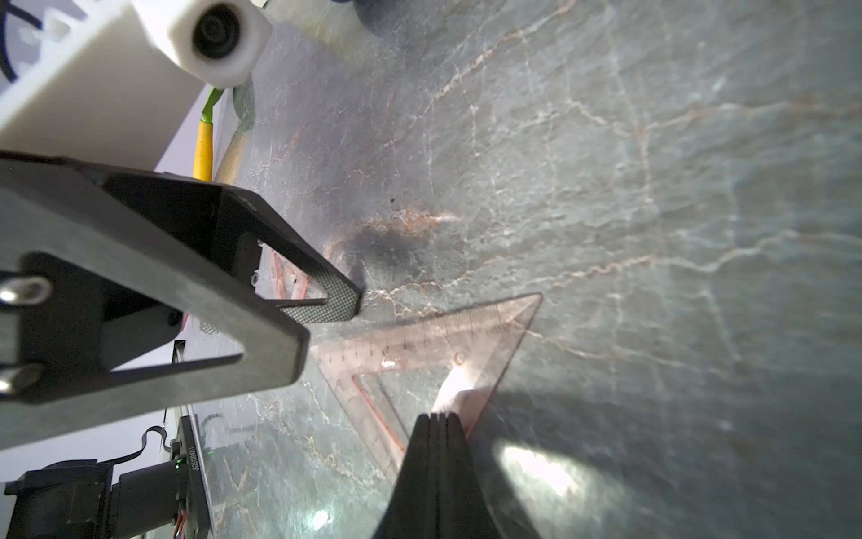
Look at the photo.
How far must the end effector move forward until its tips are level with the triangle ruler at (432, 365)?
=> Approx. 20 millimetres.
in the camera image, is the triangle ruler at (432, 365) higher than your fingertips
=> Yes.
